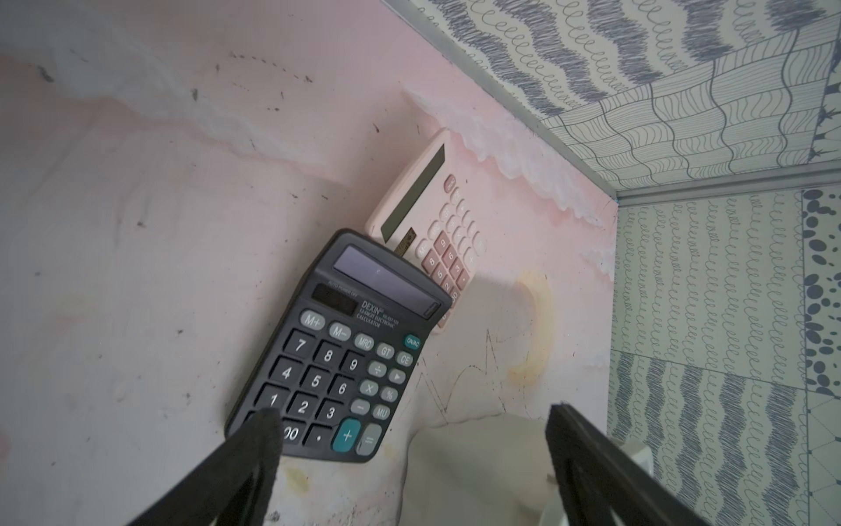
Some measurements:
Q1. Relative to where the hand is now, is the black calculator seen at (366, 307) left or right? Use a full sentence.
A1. Compared with the jaws, the black calculator seen at (366, 307) is off to the left.

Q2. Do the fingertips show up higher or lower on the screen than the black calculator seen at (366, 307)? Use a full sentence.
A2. In the photo, the fingertips appear lower than the black calculator seen at (366, 307).

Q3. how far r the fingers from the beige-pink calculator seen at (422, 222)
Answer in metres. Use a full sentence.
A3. The gap from the gripper tips to the beige-pink calculator seen at (422, 222) is around 0.177 m.

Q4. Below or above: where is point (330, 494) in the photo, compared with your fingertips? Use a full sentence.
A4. In the photo, point (330, 494) is below the fingertips.

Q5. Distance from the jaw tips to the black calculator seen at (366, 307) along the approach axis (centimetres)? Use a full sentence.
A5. Projected onto the approach axis, the distance from the fingertips to the black calculator seen at (366, 307) comes to 11.6 cm.

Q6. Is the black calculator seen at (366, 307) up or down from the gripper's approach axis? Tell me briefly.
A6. It's down in the gripper's frame.

